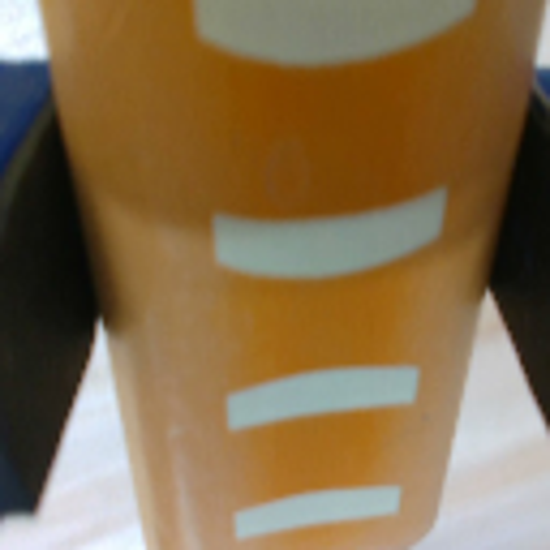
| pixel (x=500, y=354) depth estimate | 280mm |
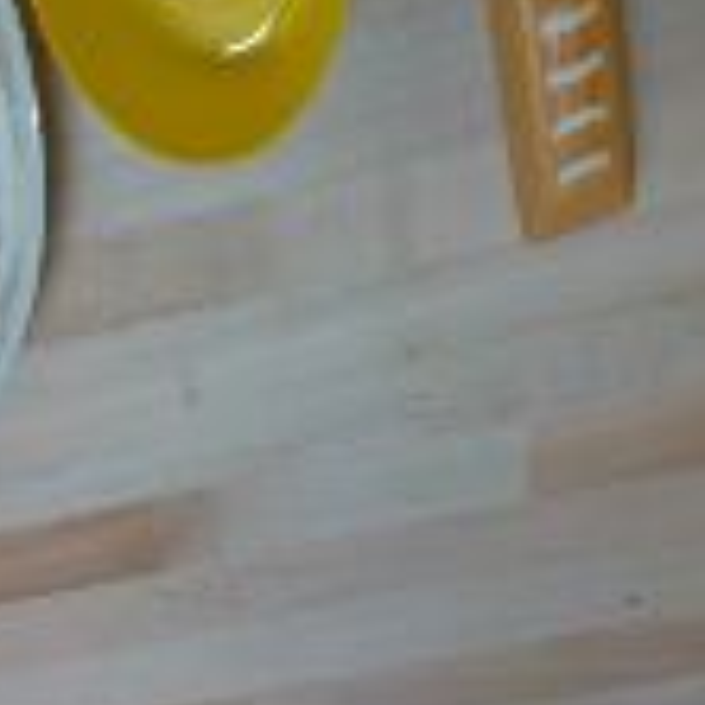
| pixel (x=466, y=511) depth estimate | 408mm |
